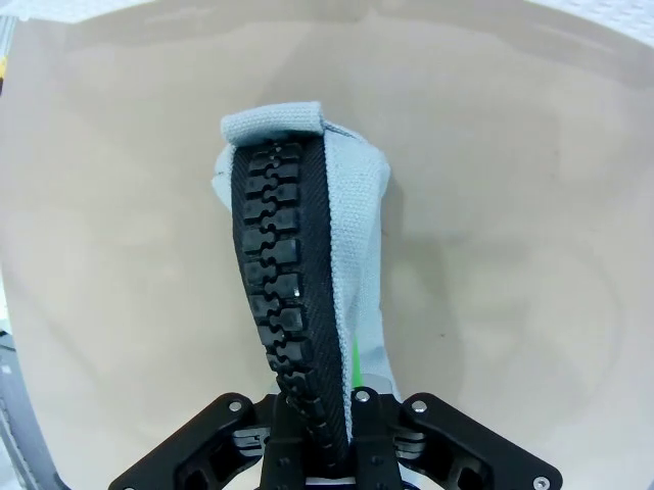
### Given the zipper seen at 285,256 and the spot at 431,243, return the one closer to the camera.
zipper seen at 285,256

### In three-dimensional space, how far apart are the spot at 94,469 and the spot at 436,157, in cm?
41.7

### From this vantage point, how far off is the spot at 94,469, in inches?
11.2

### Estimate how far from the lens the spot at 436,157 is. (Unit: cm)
16.3

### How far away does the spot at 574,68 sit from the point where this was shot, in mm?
137

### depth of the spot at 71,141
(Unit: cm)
20.5

